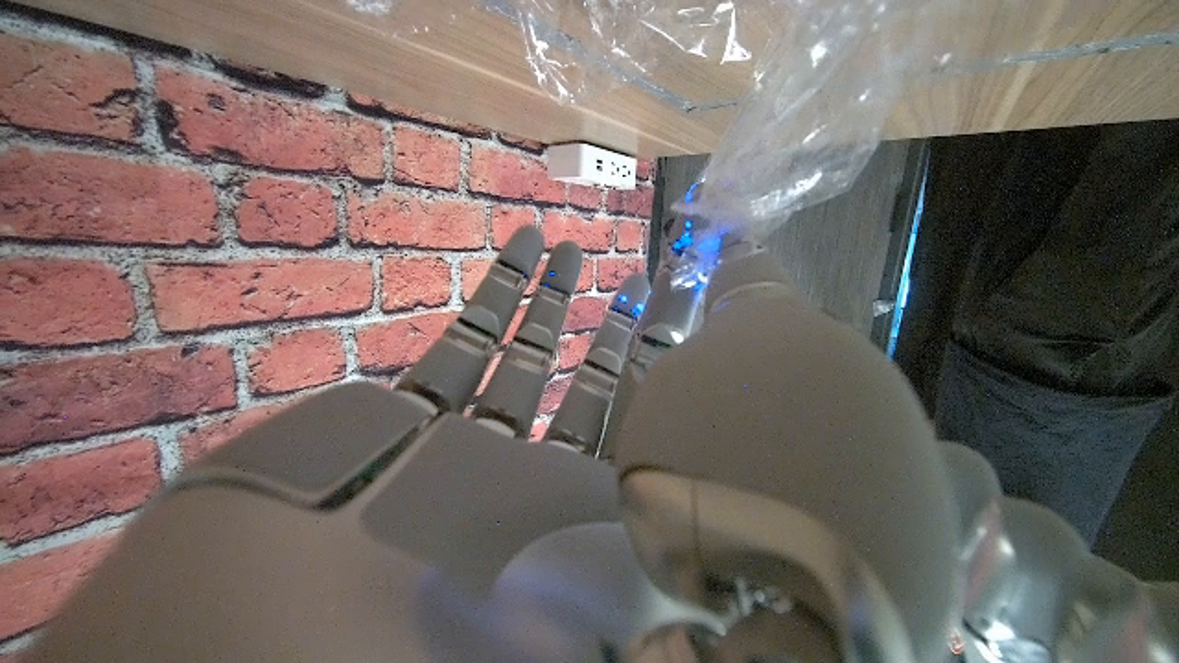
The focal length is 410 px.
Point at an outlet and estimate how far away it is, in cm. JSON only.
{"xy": [583, 164], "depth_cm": 58.8}
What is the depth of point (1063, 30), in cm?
22.9
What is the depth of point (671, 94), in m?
0.366
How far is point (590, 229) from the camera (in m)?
0.753
